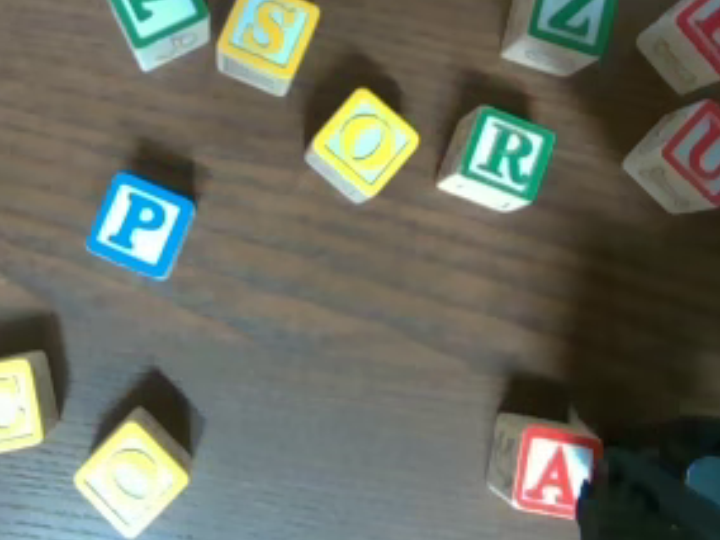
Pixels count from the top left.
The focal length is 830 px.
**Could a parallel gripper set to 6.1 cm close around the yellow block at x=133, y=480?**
Yes

